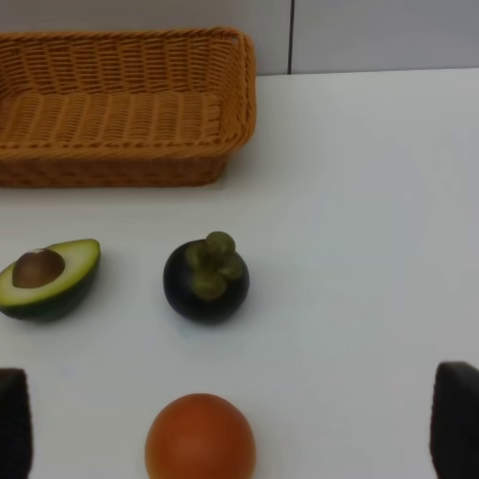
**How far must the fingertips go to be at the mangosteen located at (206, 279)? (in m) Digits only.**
0.292

